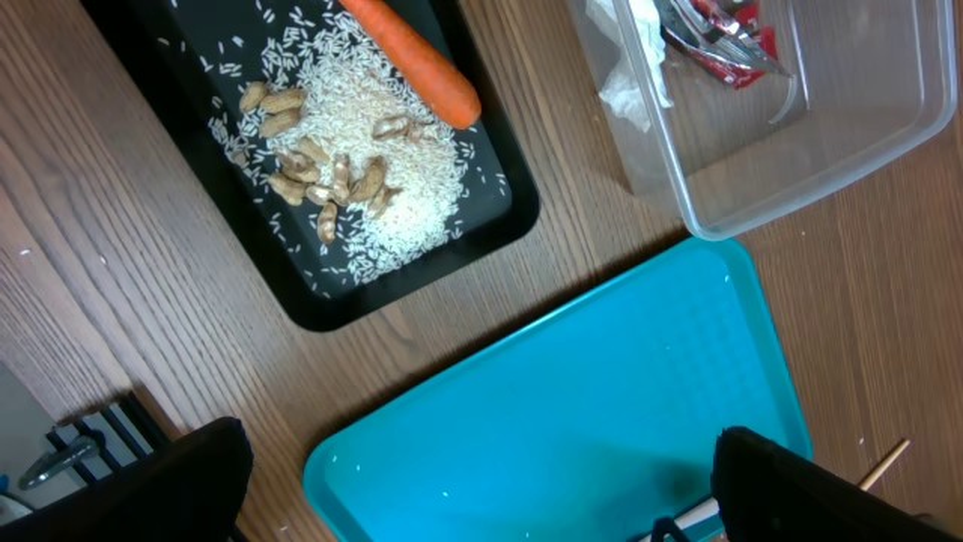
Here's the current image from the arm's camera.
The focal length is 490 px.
Input: After going 600 mm forward, am I still short of the carrot? Reply YES or NO.
Output: NO
Input: In this image, how far are the gripper's fingertips from the black tray at pixel [322, 301]?
Output: 289 mm
Input: Project the fingertip-to-teal tray at pixel [546, 444] vector onto the approach axis: how long is it?
Output: 250 mm
Input: How far should you strafe to line up with the carrot?
Output: 28 mm left
Input: Is the teal tray at pixel [546, 444] positioned to the left or right of the gripper in this frame?
Output: right
Input: How much up-down offset separates the carrot from the TCP's approach line in the tool frame?
Output: 44 mm up
